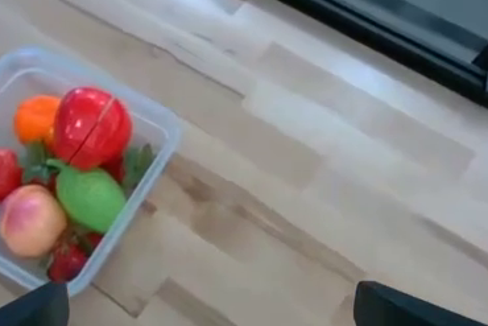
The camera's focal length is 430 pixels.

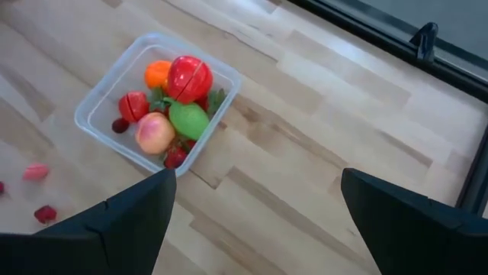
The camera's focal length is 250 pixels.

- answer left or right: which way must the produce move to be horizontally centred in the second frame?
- Right
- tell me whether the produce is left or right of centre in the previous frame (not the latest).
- Left
